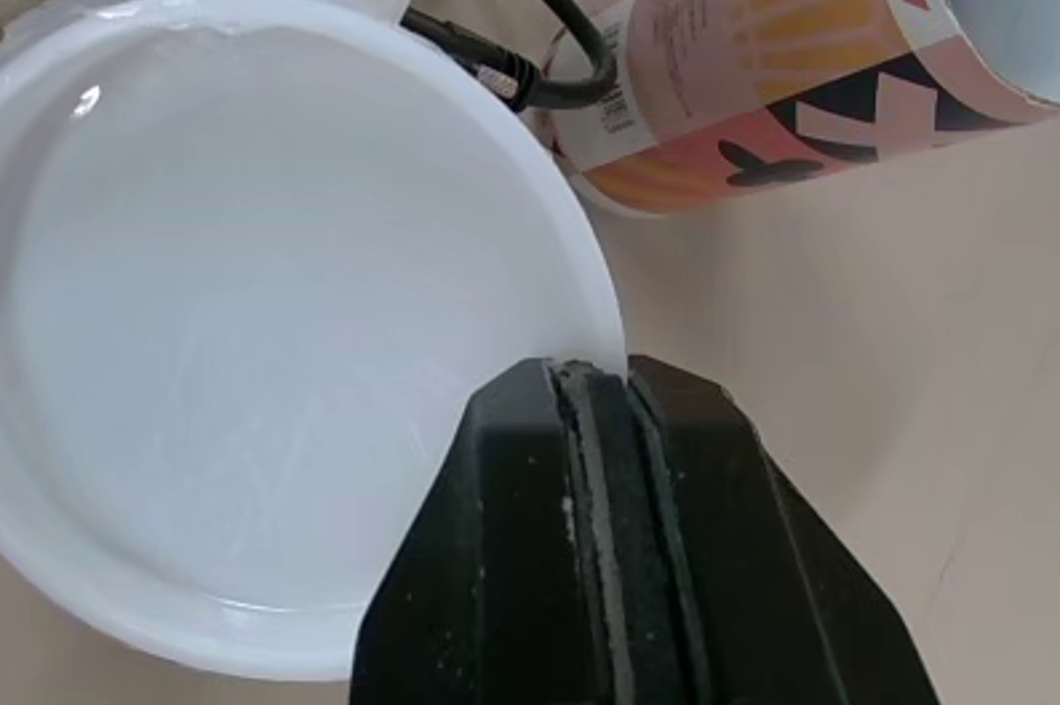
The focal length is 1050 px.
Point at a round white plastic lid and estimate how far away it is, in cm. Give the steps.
Position in the image: (225, 244)
Endpoints: (5, 554), (445, 63)
Size in the image = √((445 - 5)² + (554 - 63)²) = 659 px
Physical size ≈ 6.3 cm
Depth = focal length × physical size / size in the image = 1050 × 6.3 / 659 = 10.0 cm
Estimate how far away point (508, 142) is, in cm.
10.1
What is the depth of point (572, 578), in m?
0.063
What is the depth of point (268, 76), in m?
0.100
